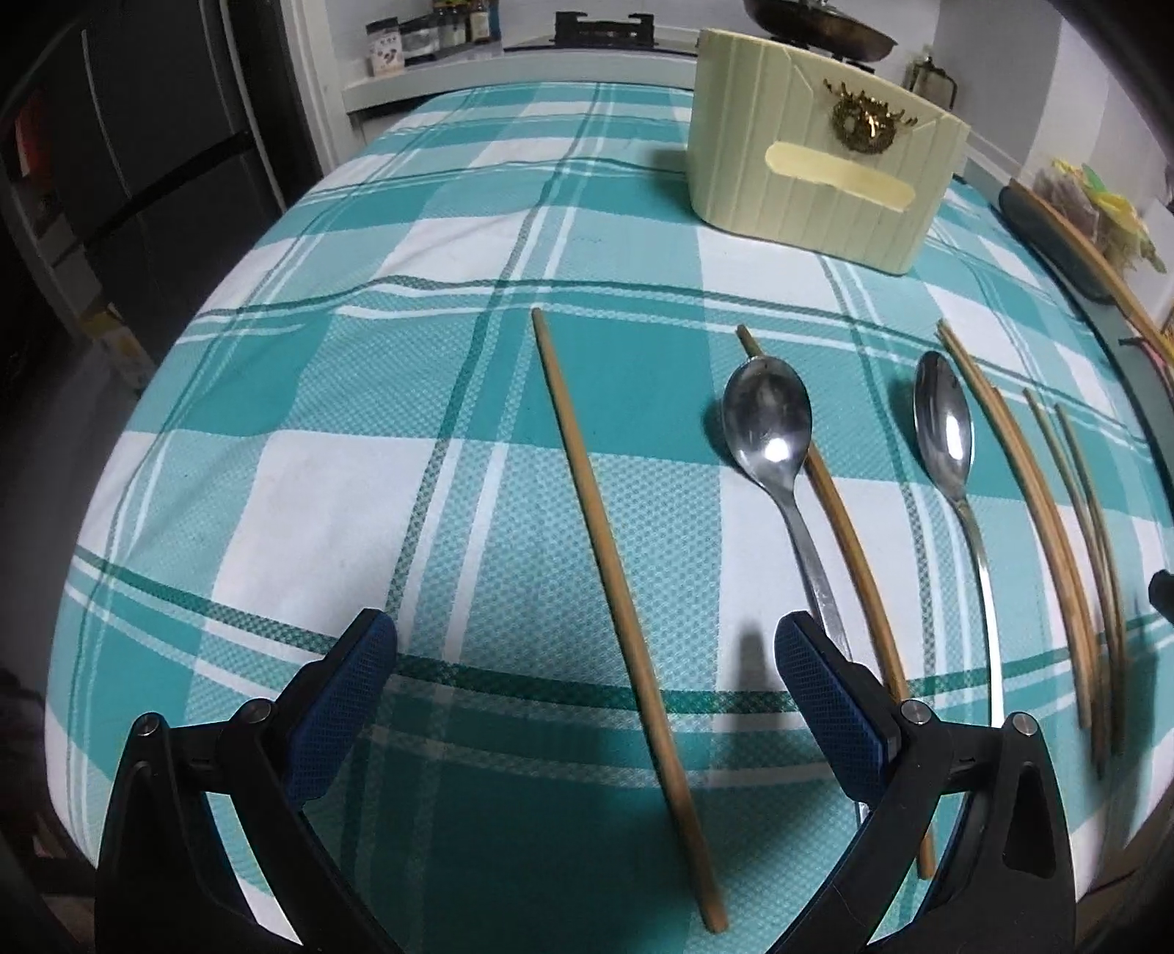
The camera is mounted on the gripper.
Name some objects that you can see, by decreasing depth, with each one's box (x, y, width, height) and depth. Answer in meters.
silver metal spoon: [914, 351, 91, 376], 0.141 m
silver metal spoon: [722, 356, 130, 305], 0.139 m
wooden chopstick: [531, 307, 198, 626], 0.102 m

